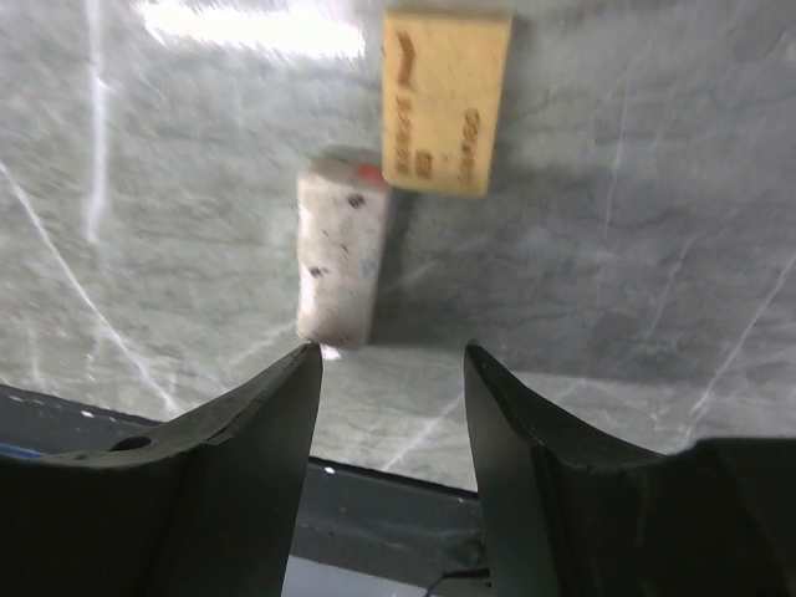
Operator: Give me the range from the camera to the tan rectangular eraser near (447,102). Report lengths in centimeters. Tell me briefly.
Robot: Roughly 8.8 centimeters from the viewpoint.
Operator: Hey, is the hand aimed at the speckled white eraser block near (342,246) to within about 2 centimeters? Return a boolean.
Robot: False
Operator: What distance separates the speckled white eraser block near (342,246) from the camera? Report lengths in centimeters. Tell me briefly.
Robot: Close to 11.7 centimeters.
